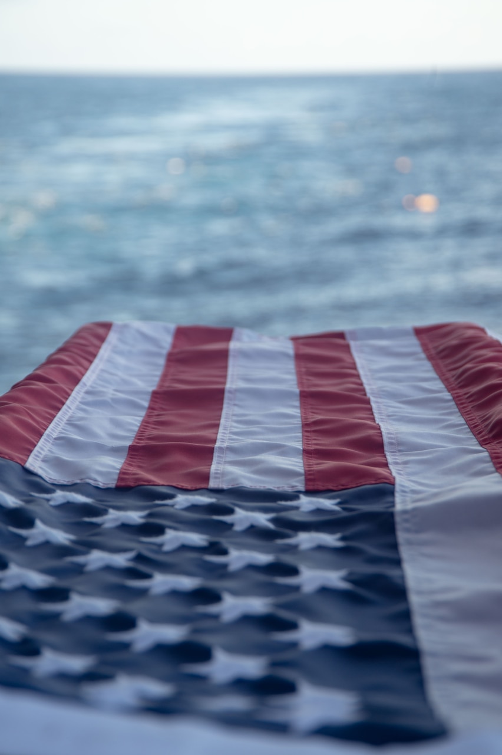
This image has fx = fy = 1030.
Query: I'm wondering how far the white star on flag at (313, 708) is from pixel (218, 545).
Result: 15.2 cm
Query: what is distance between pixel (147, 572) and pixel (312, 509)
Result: 13.3 cm
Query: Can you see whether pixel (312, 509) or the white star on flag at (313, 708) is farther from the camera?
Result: pixel (312, 509)
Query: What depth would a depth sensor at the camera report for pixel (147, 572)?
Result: 68.1 cm
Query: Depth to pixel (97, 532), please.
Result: 72.5 cm
